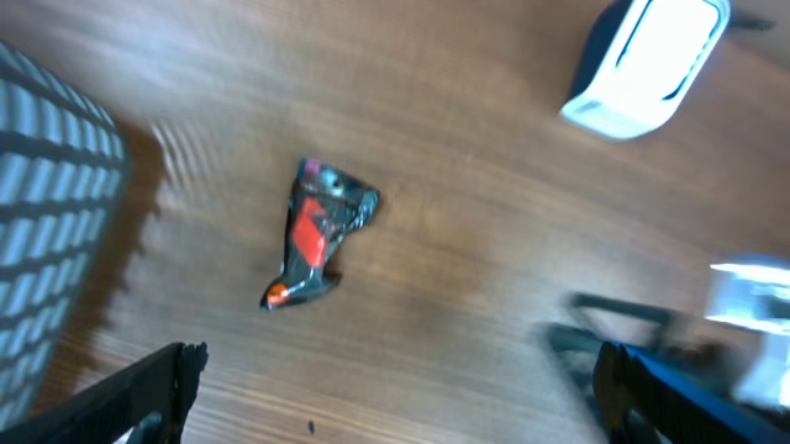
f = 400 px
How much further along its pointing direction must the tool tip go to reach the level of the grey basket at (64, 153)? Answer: 15.2 centimeters
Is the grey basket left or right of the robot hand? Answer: left
